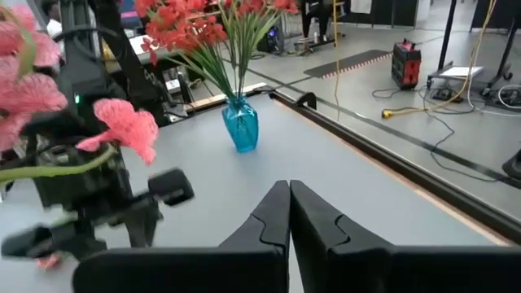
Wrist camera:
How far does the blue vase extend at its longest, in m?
0.125 metres.

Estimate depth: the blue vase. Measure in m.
0.583 metres.

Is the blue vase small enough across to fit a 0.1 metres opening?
Yes.

